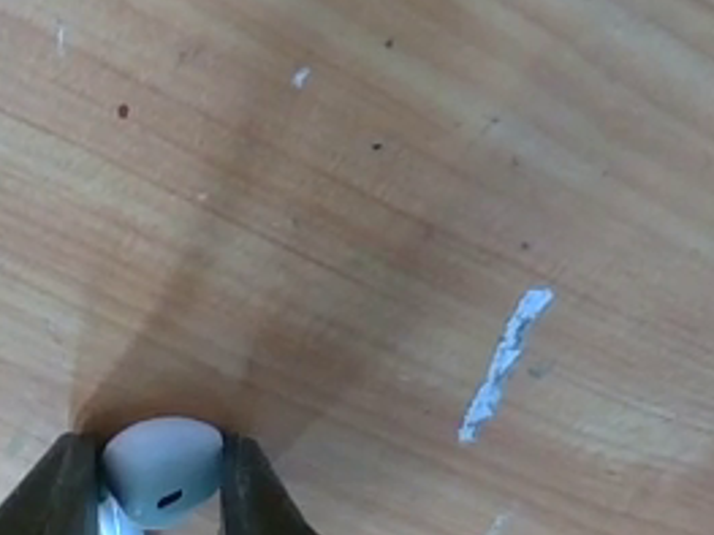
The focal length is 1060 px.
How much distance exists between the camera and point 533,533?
0.158 meters

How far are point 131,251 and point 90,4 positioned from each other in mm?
31

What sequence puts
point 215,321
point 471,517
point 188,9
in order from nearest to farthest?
point 188,9 < point 215,321 < point 471,517

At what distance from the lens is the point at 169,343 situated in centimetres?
13.7

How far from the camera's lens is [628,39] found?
0.119 m

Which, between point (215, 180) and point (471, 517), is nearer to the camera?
point (215, 180)

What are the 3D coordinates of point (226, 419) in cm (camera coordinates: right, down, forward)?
(-1.8, 2.1, 14.5)

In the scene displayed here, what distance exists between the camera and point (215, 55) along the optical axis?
11.7 cm

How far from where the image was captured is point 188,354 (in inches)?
5.44

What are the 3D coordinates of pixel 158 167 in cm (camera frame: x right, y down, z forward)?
(-2.4, -1.2, 12.4)

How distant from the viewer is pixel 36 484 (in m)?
0.117

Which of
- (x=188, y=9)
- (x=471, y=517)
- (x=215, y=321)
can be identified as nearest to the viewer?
(x=188, y=9)

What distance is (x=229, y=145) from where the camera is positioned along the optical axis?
123mm

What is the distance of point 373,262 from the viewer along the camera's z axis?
132 mm

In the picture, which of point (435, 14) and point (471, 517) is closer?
point (435, 14)

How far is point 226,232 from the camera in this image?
129mm

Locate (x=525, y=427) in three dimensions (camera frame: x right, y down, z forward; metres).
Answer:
(0.022, 0.022, 0.147)

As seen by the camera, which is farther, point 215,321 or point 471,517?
point 471,517

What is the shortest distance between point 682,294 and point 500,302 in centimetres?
2.2

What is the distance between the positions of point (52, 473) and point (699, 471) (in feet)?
0.291

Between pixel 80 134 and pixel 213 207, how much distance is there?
0.018 metres

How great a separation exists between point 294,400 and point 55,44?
0.187 ft
